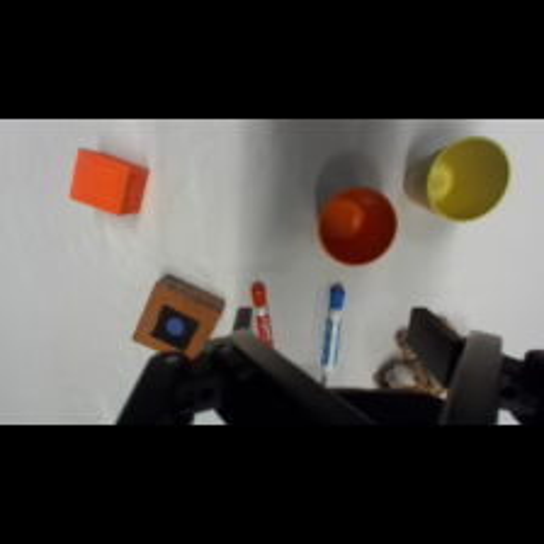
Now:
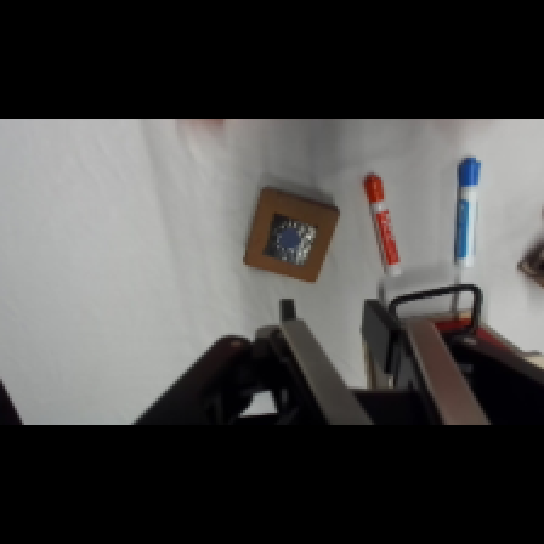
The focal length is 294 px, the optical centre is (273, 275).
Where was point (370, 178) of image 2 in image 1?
[256, 286]
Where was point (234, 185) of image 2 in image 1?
[140, 268]
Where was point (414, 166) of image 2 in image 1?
[294, 283]
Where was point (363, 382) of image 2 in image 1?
hidden
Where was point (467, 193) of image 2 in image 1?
[332, 314]
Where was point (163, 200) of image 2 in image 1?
[74, 268]
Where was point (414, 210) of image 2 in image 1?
[292, 317]
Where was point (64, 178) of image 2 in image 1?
out of view
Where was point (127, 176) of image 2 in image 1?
[43, 241]
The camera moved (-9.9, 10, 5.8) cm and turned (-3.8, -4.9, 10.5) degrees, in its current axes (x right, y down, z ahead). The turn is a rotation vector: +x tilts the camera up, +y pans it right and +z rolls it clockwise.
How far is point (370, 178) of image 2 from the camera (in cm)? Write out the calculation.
Same point in image 1: (256, 286)
Lens distortion: small
Corrected for the turn = (256, 286) rotated by (3.8, 4.9, -10.5) degrees = (282, 267)
Shift in y = 267 - 178 = 89 px
Pixels from centre = 267 - 275 = -8 px
Depth = (focal length × move down - pixels from centre × move ahead) / shift = (294 × 10 - (-8) × 5.8) / 89 = (2940 - (-46.4)) / 89 = 2986.4 / 89 = 33.6 cm
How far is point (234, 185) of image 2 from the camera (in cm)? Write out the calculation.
Same point in image 1: (140, 268)
Lens distortion: small
Corrected for the turn = (140, 268) rotated by (3.8, 4.9, -10.5) degrees = (168, 270)
Shift in y = 270 - 185 = 85 px
Pixels from centre = 270 - 275 = -5 px
Depth = (focal length × move down - pixels from centre × move ahead) / shift = (294 × 10 - (-5) × 5.8) / 85 = (2940 - (-29)) / 85 = 2969 / 85 = 34.9 cm
